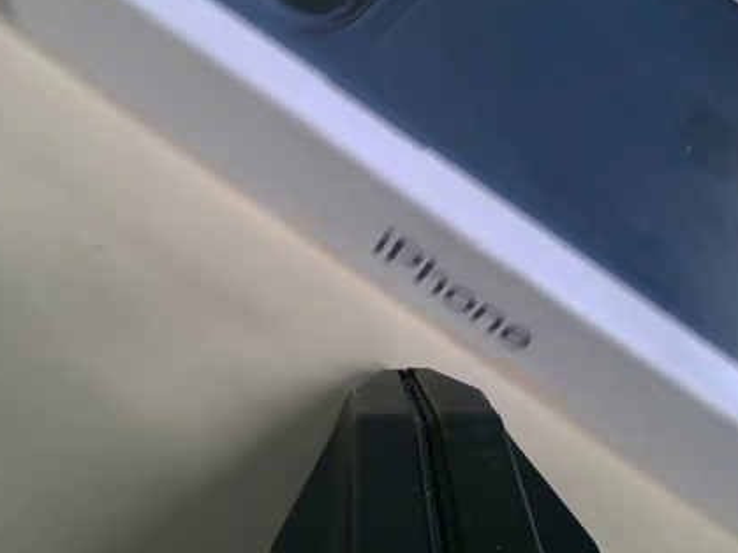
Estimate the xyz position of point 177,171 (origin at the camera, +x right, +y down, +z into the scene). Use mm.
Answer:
(-28, -15, 103)

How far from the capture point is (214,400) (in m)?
0.090

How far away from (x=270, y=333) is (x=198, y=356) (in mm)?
11

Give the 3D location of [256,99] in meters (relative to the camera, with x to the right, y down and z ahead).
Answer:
(-0.014, -0.022, 0.088)

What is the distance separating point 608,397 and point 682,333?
1.3cm

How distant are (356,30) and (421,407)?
5.1 centimetres

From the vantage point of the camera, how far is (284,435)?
91 millimetres

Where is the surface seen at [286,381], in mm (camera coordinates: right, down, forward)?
(-11, 14, 95)

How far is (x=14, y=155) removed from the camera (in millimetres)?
99

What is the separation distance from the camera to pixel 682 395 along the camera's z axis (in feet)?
0.283

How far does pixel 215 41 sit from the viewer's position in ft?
0.290

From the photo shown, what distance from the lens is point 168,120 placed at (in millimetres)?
101

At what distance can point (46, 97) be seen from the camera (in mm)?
104

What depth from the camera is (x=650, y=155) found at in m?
0.100

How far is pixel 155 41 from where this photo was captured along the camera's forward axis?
91 mm

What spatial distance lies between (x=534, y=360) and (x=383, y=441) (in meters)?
0.034

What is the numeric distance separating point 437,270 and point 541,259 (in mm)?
14

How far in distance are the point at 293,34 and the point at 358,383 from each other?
4.7cm
